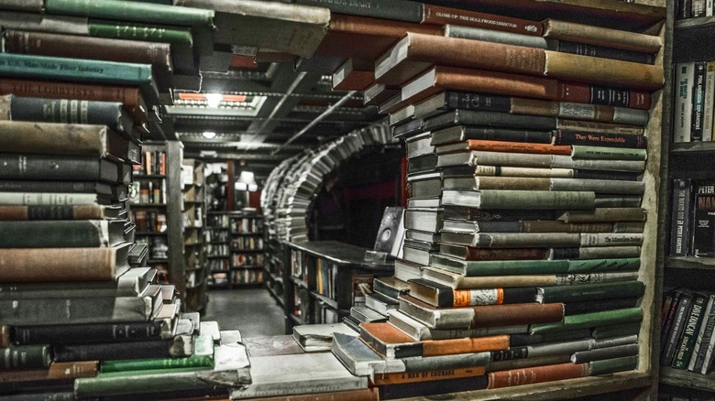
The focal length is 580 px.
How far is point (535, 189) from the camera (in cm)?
146.9
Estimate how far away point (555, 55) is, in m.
1.449
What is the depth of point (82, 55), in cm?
119.7
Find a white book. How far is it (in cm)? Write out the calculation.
Location: (683, 102)
Endpoints: (680, 141), (685, 62)
Apparent size = √((685 − 680)² + (141 − 62)²) = 79 px
Physical size ≈ 22.7 cm
Depth = focal length × physical size / apparent size = 580 × 22.7 / 79 = 166.7 cm
